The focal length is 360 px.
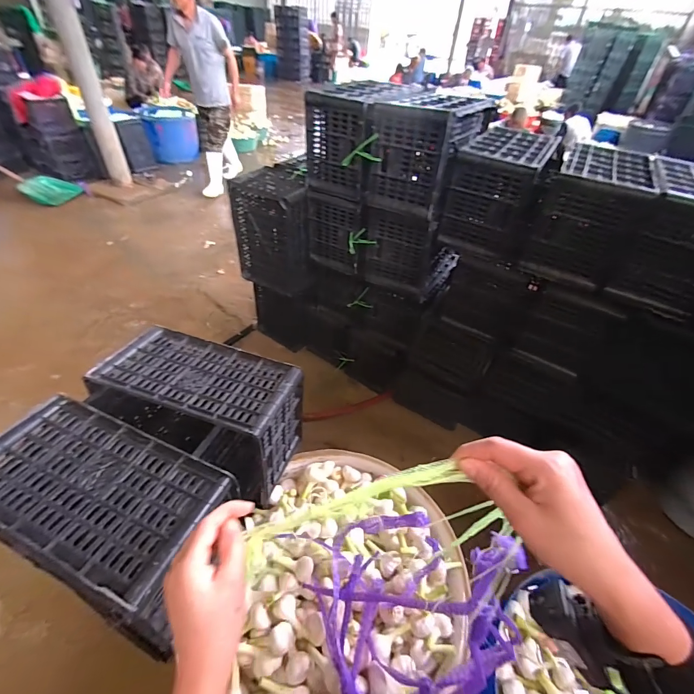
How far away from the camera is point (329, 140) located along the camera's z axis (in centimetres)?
117.9

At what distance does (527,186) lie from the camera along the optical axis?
0.98 metres

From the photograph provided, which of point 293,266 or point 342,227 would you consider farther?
point 293,266

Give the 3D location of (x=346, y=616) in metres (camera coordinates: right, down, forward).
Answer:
(0.000, 0.505, 0.668)

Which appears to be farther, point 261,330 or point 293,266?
point 261,330

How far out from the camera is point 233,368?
85.8 centimetres

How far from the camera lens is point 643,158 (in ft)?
3.64

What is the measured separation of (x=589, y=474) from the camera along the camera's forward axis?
1276 mm

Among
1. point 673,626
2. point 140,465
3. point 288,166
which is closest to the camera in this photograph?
point 673,626

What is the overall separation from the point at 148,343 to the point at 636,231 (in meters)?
1.30

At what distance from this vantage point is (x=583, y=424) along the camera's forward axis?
1.21 metres

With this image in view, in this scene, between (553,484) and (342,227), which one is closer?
(553,484)

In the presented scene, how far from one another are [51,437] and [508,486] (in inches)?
31.34

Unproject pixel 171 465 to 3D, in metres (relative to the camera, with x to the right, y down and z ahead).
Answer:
(-0.317, 0.214, 0.647)

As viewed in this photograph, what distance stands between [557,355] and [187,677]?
1243mm

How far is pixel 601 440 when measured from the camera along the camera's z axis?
1.20 meters

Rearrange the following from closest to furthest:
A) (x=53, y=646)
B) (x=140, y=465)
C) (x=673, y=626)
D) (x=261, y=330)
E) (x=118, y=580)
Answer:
(x=673, y=626) < (x=118, y=580) < (x=140, y=465) < (x=53, y=646) < (x=261, y=330)

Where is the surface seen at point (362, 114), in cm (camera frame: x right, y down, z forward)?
(4.4, -68.4, 104.7)

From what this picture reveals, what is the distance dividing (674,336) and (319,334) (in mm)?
1308

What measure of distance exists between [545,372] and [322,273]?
926 mm

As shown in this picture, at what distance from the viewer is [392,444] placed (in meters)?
1.74

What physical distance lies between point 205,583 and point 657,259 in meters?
1.18

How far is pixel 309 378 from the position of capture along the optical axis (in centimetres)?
189.5
